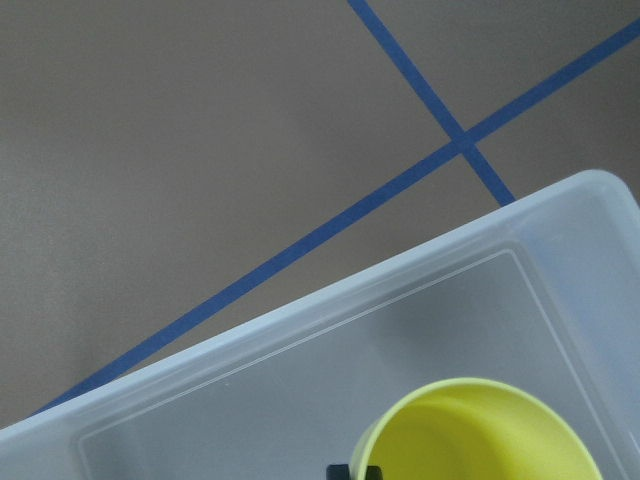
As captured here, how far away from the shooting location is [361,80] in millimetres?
307

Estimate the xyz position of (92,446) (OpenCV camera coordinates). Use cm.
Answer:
(-13.9, 12.4, 28.2)

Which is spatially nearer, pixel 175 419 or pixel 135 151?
pixel 175 419

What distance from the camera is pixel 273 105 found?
30.9 centimetres

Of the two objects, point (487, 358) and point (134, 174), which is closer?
point (487, 358)

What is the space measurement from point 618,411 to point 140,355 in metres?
0.281

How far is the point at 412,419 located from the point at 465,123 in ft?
0.599

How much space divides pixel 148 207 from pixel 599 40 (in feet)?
1.022

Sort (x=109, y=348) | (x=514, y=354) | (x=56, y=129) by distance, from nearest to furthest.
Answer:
(x=514, y=354) → (x=109, y=348) → (x=56, y=129)

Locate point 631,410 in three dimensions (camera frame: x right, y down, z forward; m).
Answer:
(0.169, 0.091, 0.251)

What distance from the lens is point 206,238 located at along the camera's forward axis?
29.9cm

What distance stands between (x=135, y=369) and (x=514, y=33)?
0.325 metres

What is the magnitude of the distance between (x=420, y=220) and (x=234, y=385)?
15.2cm

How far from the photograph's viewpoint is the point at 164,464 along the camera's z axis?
0.908 feet

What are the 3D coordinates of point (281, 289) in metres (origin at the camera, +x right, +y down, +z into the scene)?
(-0.024, 0.029, 0.289)

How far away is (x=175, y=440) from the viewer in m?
0.278

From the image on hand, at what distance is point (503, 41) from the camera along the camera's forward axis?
0.303 meters

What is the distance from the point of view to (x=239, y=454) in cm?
27.4

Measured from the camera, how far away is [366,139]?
0.300m

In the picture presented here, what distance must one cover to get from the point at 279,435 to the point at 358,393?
0.053 metres

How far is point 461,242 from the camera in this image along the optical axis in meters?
0.192

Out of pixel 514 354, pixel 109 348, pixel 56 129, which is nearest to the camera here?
pixel 514 354

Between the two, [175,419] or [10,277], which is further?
[10,277]
